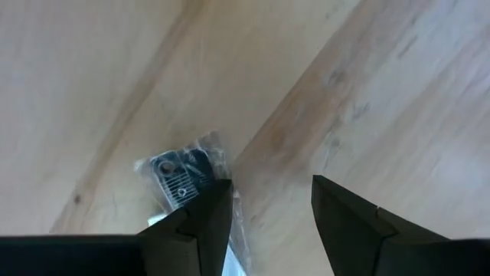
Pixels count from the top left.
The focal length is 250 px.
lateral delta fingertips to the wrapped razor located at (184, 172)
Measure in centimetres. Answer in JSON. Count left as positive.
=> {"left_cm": 3.5}
